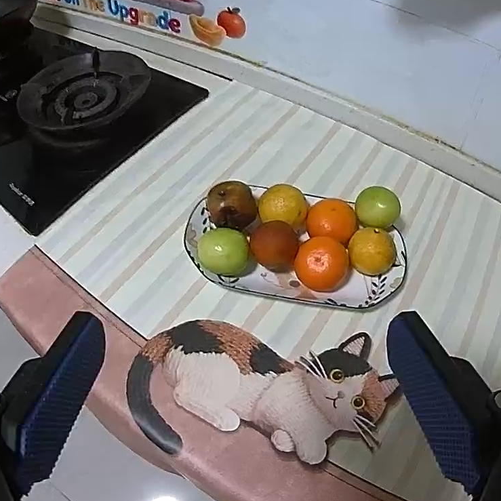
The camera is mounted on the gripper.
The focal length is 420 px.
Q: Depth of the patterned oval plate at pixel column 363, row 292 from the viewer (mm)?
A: Depth: 477 mm.
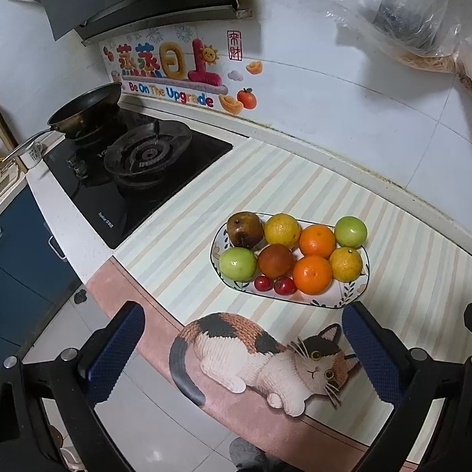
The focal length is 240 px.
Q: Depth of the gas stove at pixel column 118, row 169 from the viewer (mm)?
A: Depth: 552 mm.
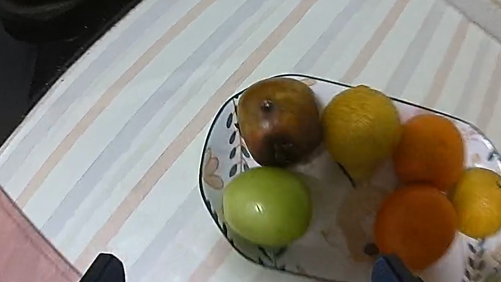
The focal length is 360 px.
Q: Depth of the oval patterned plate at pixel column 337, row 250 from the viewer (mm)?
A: Depth: 264 mm.
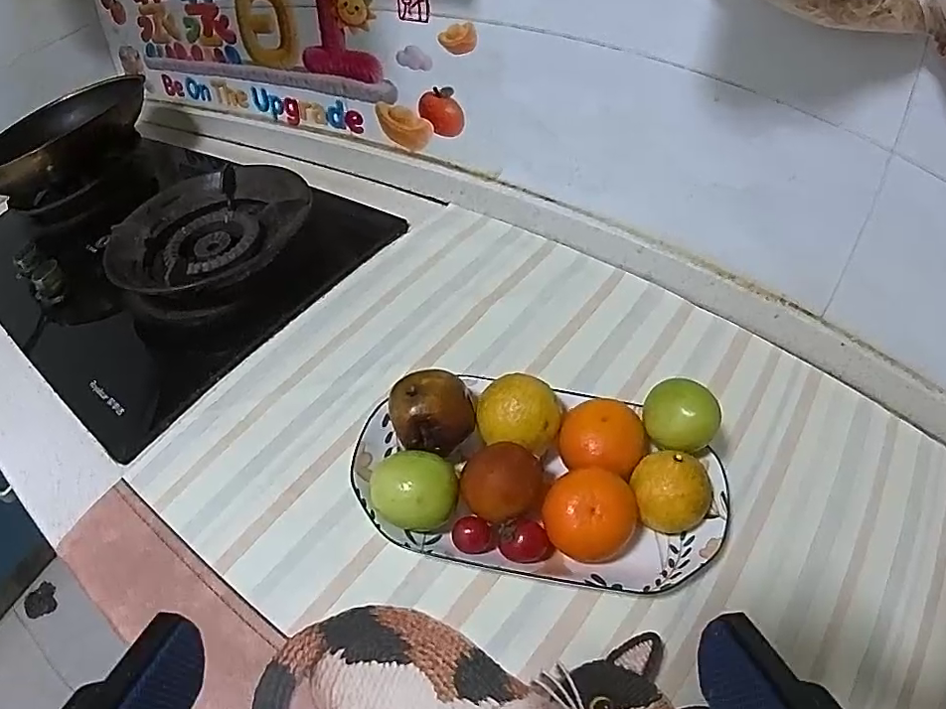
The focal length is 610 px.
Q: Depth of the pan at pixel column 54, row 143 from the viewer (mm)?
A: Depth: 618 mm.
